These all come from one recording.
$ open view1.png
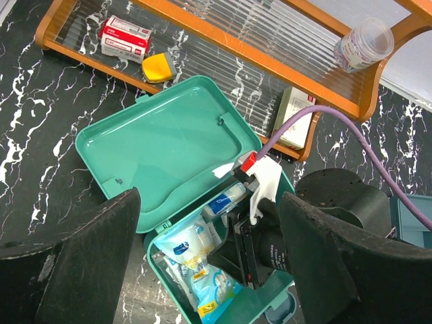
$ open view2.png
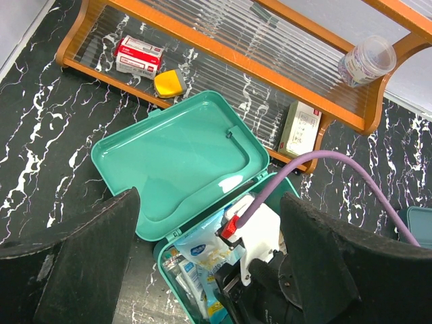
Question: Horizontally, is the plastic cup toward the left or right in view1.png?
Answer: right

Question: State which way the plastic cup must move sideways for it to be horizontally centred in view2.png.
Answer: left

